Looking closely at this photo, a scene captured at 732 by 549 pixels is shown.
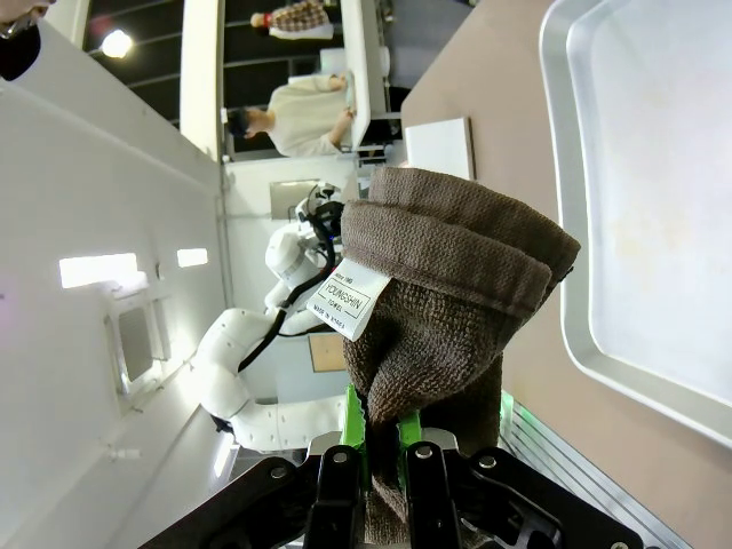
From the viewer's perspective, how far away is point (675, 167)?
242 mm

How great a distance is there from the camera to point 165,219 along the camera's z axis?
3754 mm

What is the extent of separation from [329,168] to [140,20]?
376.3 cm

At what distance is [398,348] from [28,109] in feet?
8.484

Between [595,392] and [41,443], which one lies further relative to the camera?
[41,443]

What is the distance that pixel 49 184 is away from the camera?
1.887m

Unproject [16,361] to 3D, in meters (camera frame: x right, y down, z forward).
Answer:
(-1.689, 0.379, 1.481)

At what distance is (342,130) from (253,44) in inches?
173.87

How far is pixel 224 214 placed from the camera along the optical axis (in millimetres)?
5700

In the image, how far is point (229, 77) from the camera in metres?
5.412

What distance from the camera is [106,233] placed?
2598 mm

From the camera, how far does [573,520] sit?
0.071 metres

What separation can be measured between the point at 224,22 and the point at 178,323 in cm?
455.1

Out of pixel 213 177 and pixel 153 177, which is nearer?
pixel 153 177

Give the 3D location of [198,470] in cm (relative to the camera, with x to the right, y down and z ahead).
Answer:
(-162.2, 180.8, 353.8)

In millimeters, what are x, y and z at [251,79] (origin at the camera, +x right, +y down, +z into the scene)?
(-1686, -2985, 5463)

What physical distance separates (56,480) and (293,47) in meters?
5.993

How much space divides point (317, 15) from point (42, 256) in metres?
3.860

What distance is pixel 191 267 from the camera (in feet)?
14.353

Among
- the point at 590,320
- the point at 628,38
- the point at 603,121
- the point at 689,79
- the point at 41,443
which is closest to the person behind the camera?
the point at 689,79

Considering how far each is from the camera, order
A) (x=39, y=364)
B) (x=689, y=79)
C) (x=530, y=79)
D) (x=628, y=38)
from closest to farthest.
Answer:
(x=689, y=79) → (x=628, y=38) → (x=530, y=79) → (x=39, y=364)

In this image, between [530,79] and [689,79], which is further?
[530,79]

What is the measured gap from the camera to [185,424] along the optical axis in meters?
3.519
